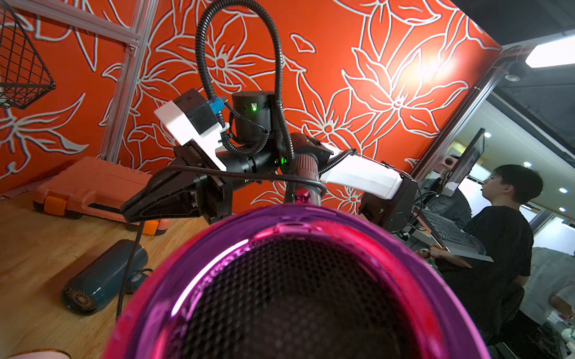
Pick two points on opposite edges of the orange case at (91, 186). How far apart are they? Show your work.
Actual size ≈ 15.5 cm
Edge pixels: (87, 214), (96, 158)
Apparent size = √((96 - 87)² + (214 - 158)²) = 57 px
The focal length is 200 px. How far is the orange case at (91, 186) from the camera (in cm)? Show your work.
Distance = focal length × actual size / apparent size = 200 × 15.5 / 57 = 54.4 cm
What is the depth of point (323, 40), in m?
0.635
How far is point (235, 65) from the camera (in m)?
0.639
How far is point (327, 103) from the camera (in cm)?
71.3
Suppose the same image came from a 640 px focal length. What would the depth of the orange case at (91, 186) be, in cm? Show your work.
Distance = focal length × actual size / apparent size = 640 × 15.5 / 57 = 174.0 cm
